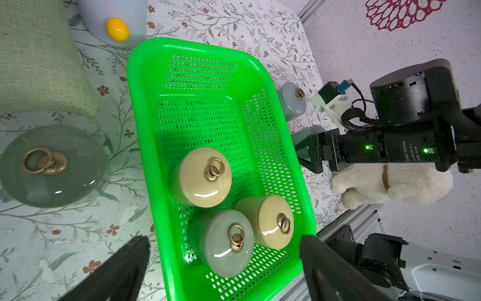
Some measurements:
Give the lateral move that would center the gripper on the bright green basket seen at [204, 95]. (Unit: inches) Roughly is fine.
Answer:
Left 2 inches
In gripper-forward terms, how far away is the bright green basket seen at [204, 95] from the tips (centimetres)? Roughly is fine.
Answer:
32 centimetres
